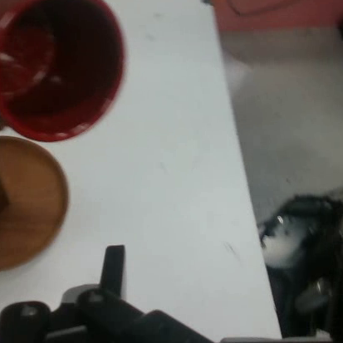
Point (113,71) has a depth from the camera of 354mm.
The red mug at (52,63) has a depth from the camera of 403mm.
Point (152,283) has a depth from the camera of 507mm.
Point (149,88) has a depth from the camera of 618mm.
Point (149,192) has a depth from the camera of 553mm.
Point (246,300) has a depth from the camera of 510mm.
